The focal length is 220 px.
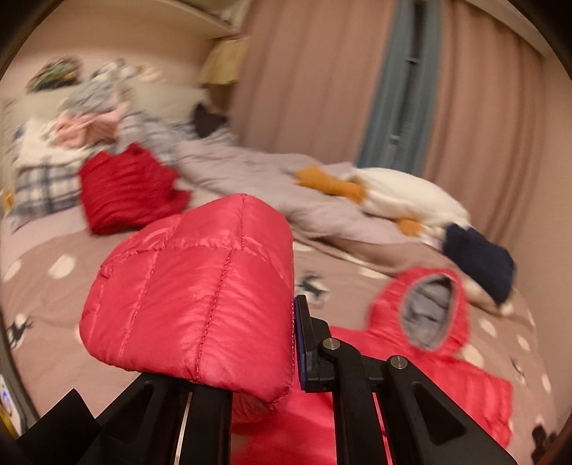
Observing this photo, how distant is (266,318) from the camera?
0.275ft

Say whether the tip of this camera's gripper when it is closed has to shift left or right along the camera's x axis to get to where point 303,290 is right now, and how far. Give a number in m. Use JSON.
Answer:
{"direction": "right", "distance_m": 0.035}

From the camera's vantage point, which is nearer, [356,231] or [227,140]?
[356,231]

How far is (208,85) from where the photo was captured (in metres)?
1.27

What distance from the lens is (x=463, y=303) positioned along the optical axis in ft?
1.10

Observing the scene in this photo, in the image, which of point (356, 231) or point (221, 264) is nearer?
point (221, 264)

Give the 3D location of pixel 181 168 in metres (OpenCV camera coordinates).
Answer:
(-0.399, -0.300, 0.756)

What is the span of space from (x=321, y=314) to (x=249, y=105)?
1.45m

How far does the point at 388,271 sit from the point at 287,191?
1.327ft

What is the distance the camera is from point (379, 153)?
43.95 inches

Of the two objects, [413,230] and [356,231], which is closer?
[356,231]

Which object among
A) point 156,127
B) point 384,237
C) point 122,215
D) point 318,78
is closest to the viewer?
point 122,215

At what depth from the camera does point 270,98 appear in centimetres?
122.8

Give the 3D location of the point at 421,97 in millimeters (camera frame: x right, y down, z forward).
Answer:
(776, -839, 861)

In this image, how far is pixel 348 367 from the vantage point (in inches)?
2.60

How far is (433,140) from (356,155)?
48.6cm

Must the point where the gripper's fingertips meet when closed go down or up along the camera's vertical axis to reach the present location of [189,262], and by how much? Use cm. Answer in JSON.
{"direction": "up", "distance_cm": 2.8}

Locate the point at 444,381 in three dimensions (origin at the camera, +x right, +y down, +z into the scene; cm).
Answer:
(23.9, 20.2, 21.8)

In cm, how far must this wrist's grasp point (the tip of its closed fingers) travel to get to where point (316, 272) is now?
33.0

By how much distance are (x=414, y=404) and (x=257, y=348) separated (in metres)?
0.06

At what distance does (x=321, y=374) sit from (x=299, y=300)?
45 millimetres

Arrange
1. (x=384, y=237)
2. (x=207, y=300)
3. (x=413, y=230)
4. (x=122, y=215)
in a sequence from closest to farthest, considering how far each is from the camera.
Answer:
1. (x=207, y=300)
2. (x=122, y=215)
3. (x=384, y=237)
4. (x=413, y=230)

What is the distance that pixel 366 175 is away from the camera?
0.68m

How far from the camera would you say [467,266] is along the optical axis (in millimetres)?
482

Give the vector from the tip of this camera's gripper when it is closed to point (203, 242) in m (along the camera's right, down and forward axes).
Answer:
(-0.037, -0.036, -0.034)

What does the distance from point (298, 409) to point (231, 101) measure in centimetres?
167.2

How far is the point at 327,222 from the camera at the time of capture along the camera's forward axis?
1.834 feet
